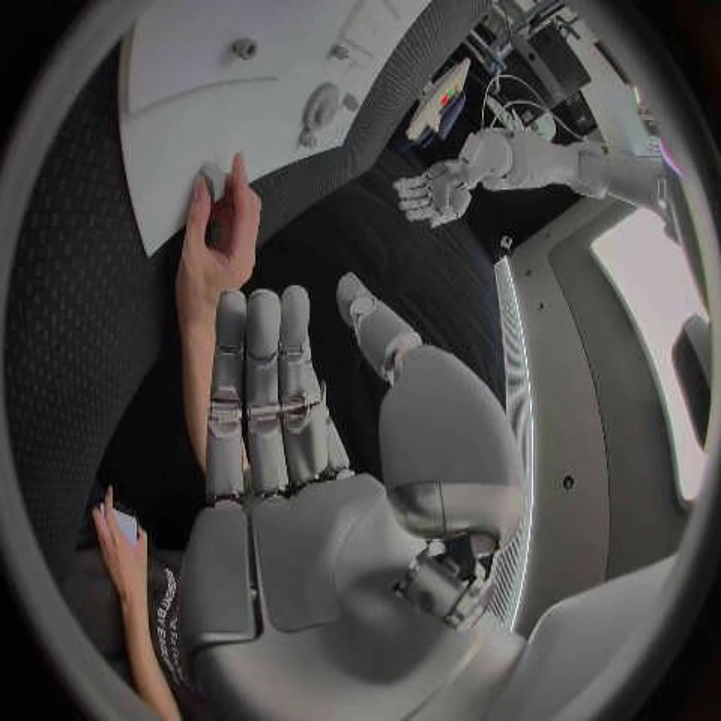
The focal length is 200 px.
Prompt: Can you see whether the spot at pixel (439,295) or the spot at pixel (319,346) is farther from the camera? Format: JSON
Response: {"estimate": "spot at pixel (439,295)"}

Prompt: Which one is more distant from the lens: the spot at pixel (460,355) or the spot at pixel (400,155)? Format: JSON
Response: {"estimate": "spot at pixel (400,155)"}

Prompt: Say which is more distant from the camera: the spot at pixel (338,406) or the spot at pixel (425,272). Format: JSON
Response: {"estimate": "spot at pixel (425,272)"}

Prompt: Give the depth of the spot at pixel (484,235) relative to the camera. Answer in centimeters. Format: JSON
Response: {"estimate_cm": 215.2}

